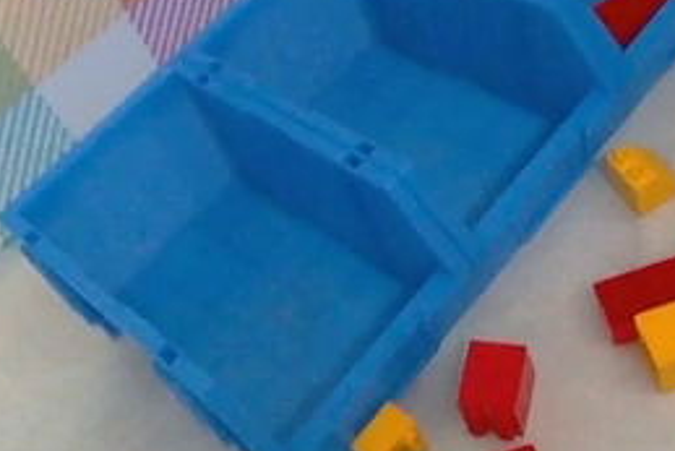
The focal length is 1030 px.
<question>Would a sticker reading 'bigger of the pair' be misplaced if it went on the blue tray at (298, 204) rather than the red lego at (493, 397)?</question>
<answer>No</answer>
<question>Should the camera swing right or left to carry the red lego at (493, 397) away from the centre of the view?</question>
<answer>Left</answer>
